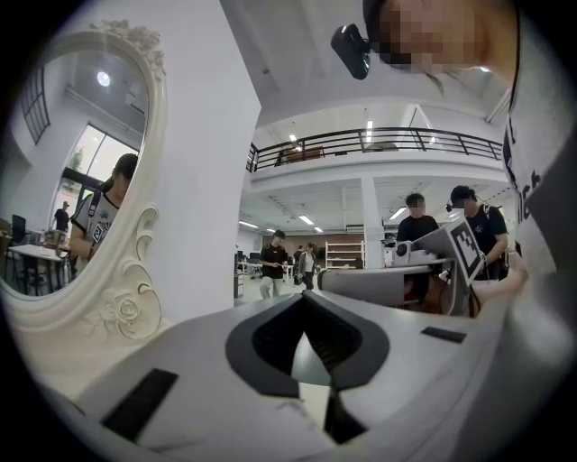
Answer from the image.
Depth estimate for pixel (327, 112), please.
Answer: It's roughly 9.7 ft from the lens.
Find the distance between pixel (258, 217) and pixel (199, 298).
Answer: About 11.8 ft, straight-line.
Relative to the camera, is pixel (188, 225) nearer than pixel (278, 257)? (Y/N)
Answer: Y
What's the depth to pixel (258, 217)?
Answer: 12.6 ft from the camera.
Tell me the distance from the viewpoint to pixel (406, 185).
Answer: Around 6.6 ft.
Calculate the distance from pixel (327, 112) to pixel (305, 183).
Answer: Estimated: 8.4 ft.
